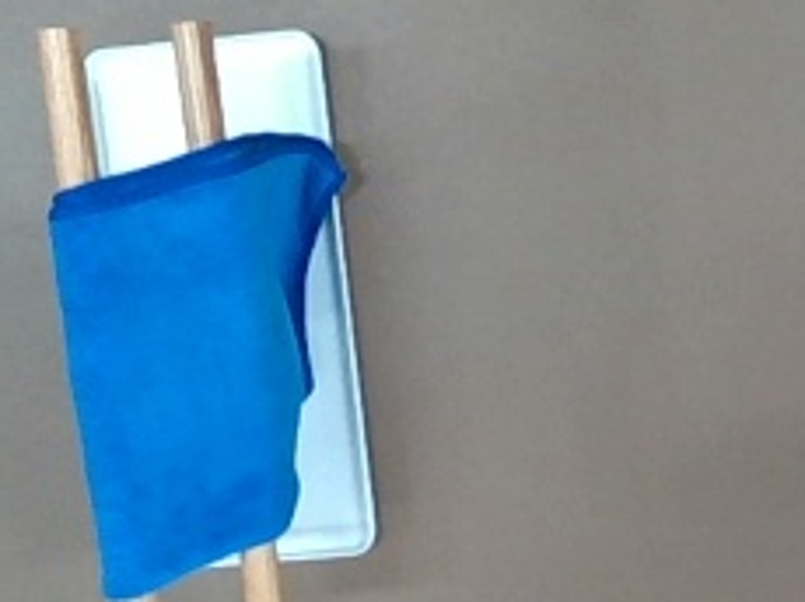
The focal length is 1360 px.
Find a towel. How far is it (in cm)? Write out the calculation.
Position in the image: (183, 253)
Edge pixels: (188, 154), (245, 546)
Apparent size = √((245 − 188)² + (546 − 154)²) = 396 px
True size ≈ 15.3 cm
Distance from the camera = focal length × true size ÷ apparent size = 1360 × 15.3 ÷ 396 = 52.5 cm
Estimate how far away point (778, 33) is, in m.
0.601
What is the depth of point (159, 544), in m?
0.518
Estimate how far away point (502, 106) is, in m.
0.606
